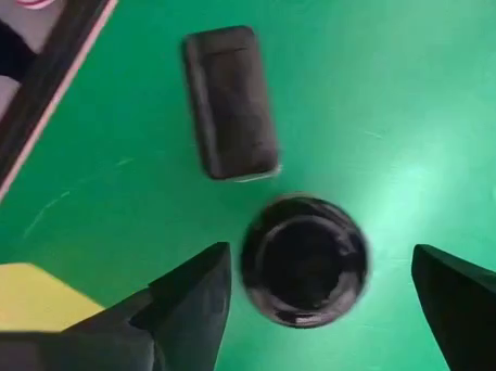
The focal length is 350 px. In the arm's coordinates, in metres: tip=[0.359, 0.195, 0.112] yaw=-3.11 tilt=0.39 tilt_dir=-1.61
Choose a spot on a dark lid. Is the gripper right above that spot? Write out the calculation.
Dark lid: pixel (303, 260)
Where the gripper would land: (322, 255)
Offset right in the image ≈ -0.006 m
Offset up in the image ≈ -0.002 m
Image right, in the arm's axes = (cos(yaw), sin(yaw)) = (cos(-3.11), sin(-3.11)) = (-1.000, -0.032)
Image up, in the arm's axes = (-sin(yaw), cos(yaw)) = (0.032, -1.000)
Move = offset right × image right + offset up × image up = -0.006 × (-1.000, -0.032) + (-0.002) × (0.032, -1.000) = (0.006, 0.002) m
Target = tip + move = (0.359, 0.195) + (0.006, 0.002) = (0.365, 0.197) m
Length of the move = √(0.006² + 0.002²) = 0.006 m
Lined up (within 0.02 m)? 0.006 < 0.02, so yes
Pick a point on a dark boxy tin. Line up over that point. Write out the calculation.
Dark boxy tin: pixel (230, 103)
Where the gripper would land: (322, 255)
Offset right in the image ≈ -0.032 m
Offset up in the image ≈ 0.055 m
Image right, in the arm's axes = (cos(yaw), sin(yaw)) = (cos(-3.11), sin(-3.11)) = (-1.000, -0.032)
Image up, in the arm's axes = (-sin(yaw), cos(yaw)) = (0.032, -1.000)
Move = offset right × image right + offset up × image up = -0.032 × (-1.000, -0.032) + 0.055 × (0.032, -1.000) = (0.034, -0.054) m
Target = tip + move = (0.359, 0.195) + (0.034, -0.054) = (0.393, 0.141) m
Length of the move = √(0.034² + (-0.054)²) = 0.064 m
Lined up to begin with (within 0.02 m)? 0.064 ≥ 0.02, so no
